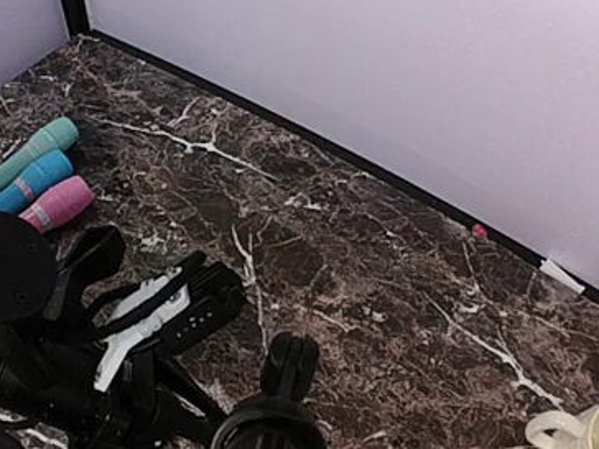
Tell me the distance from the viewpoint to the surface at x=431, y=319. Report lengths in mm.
About 590 mm
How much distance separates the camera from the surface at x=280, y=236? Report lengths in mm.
About 641 mm
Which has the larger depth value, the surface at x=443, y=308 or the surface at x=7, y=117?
The surface at x=7, y=117
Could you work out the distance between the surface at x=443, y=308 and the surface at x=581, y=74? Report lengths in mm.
About 283 mm
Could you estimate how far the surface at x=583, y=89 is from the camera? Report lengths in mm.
About 495 mm
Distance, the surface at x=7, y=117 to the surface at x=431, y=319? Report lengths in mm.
About 635 mm
